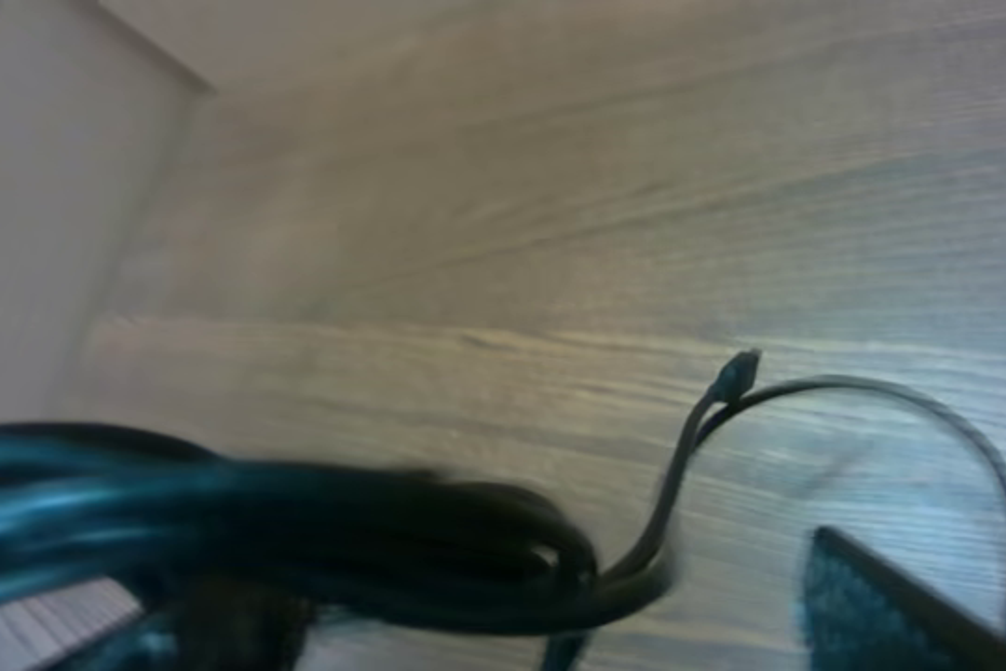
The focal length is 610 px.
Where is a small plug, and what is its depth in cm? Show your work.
Pixel: (738, 373)
Edges: (717, 398), (760, 355)
Apparent span = √((760 - 717)² + (398 - 355)²) = 61 px
Physical span ≈ 3.7 cm
Depth = focal length · physical span / apparent span = 610 · 3.7 / 61 = 37.0 cm
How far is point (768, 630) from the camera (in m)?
0.31
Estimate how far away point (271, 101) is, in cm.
82.7
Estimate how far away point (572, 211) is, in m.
0.48
